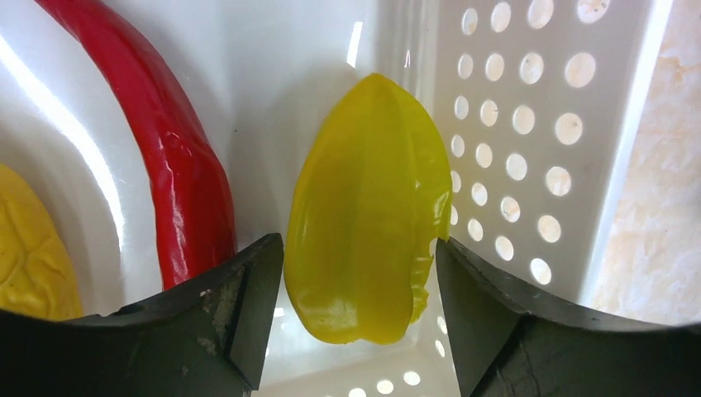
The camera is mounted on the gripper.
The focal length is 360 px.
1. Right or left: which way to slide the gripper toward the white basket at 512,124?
right
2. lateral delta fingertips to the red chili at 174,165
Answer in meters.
0.055 meters to the left
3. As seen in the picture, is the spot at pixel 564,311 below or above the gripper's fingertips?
below
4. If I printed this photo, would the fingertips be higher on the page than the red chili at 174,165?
no
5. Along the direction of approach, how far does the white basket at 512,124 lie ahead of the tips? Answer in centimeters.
about 0.9 centimeters
